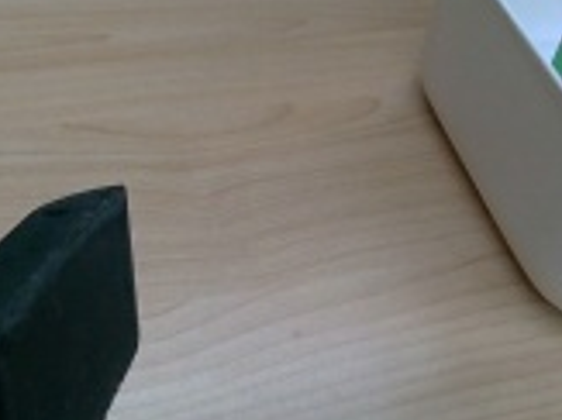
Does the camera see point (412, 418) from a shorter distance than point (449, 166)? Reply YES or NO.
YES
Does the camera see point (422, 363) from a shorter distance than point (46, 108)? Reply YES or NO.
YES
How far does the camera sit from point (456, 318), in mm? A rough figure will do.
280
